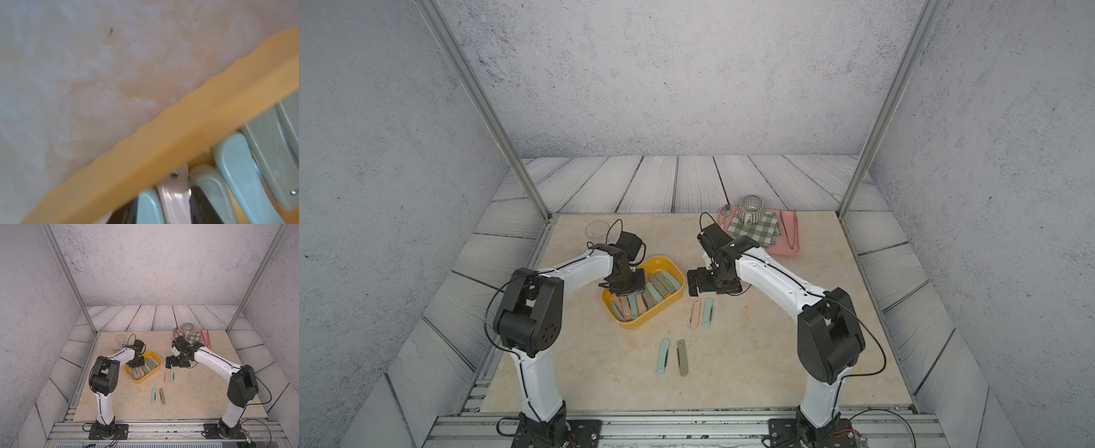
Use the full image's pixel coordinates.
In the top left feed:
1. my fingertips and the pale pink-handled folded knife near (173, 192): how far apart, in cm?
About 1.1 cm straight-line.
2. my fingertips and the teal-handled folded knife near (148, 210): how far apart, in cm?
About 1.5 cm straight-line.
